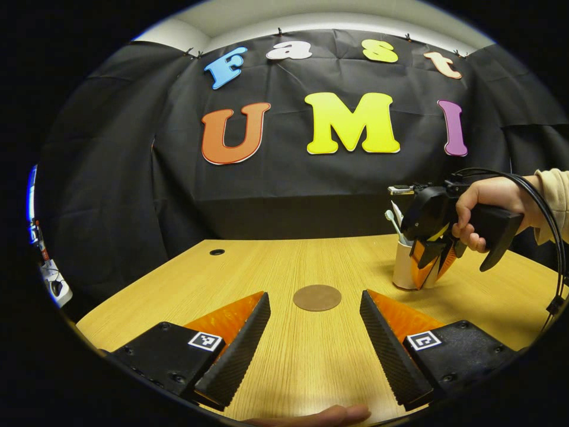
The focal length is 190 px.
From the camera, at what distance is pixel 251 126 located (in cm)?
63.8

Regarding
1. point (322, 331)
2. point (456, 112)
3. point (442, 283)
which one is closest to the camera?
point (322, 331)

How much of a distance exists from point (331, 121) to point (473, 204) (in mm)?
571

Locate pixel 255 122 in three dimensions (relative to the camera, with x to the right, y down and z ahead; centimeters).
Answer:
(-12.2, -38.5, 63.6)

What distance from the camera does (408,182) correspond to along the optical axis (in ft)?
1.860

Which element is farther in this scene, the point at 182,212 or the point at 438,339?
the point at 182,212

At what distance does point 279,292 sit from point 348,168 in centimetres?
49.3

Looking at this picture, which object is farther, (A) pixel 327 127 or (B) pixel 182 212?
(B) pixel 182 212

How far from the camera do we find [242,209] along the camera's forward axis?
0.679 meters

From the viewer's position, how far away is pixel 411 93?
51.2 cm

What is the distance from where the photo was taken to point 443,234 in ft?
0.714

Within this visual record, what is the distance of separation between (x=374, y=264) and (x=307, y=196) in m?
0.340

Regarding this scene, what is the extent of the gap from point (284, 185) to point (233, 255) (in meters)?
0.309

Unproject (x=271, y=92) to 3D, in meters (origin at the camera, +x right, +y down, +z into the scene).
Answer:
(-0.079, -0.549, 0.616)

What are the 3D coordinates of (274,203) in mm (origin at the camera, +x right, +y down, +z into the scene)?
(-37, -39, 658)

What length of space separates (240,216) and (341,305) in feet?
1.690

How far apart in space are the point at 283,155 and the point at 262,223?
0.283 meters

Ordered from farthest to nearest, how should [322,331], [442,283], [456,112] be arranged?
[456,112] > [442,283] > [322,331]

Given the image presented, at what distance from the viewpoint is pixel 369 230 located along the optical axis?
64.1cm

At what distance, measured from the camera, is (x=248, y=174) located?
656mm

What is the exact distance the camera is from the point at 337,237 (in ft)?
2.182

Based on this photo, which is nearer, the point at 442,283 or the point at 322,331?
the point at 322,331

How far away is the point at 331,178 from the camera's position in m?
0.617
